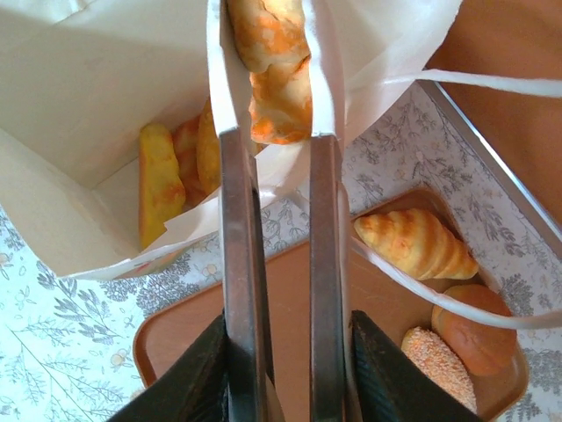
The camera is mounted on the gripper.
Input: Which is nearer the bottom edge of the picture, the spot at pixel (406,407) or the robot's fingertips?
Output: the spot at pixel (406,407)
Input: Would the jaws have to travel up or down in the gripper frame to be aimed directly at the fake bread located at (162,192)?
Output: down
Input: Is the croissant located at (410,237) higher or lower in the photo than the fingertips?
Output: higher
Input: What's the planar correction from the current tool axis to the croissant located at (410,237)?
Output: 13.1 cm right; 11.1 cm down
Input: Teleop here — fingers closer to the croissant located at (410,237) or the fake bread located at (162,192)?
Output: the fake bread
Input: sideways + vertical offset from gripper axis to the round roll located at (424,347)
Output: 14.2 cm right; 20.5 cm down
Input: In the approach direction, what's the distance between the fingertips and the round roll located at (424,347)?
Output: 17.6 cm
